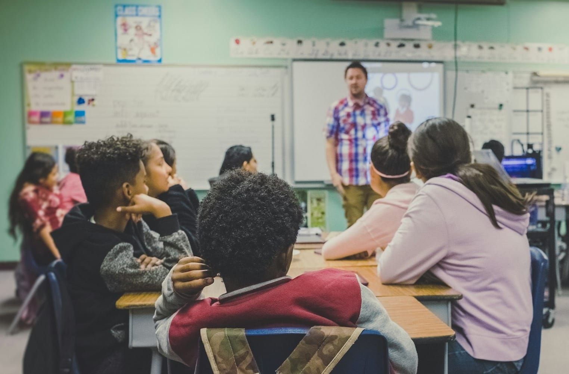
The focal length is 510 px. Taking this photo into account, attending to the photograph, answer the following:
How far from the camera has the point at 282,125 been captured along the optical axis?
4941 mm

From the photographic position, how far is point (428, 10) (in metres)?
5.18

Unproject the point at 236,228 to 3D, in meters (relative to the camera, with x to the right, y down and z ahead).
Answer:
(-0.08, 0.07, 0.88)

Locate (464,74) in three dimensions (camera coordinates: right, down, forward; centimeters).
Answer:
(184, -115, 518)

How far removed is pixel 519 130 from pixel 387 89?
5.02ft

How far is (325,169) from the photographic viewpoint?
4.95 metres

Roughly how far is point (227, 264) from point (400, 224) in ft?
3.38

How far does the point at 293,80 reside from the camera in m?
4.89

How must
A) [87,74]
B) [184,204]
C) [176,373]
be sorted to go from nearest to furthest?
[176,373] → [184,204] → [87,74]

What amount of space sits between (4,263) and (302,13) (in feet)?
12.5

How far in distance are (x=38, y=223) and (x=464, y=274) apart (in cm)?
292

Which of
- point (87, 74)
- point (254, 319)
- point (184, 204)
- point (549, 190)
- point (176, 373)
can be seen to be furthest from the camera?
point (87, 74)

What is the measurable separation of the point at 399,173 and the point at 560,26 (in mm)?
4465

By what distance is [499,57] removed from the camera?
5.25m

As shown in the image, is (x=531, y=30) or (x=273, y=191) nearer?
(x=273, y=191)

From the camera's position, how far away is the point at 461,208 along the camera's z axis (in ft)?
4.81

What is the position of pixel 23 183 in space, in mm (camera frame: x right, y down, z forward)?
(-1866, -23, 3619)

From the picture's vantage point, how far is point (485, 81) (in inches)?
205

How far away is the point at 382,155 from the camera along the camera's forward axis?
205 cm

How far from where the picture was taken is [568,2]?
542 cm

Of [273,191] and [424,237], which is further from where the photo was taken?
[424,237]

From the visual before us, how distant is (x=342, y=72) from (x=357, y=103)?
67 centimetres

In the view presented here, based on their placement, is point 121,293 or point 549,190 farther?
point 549,190
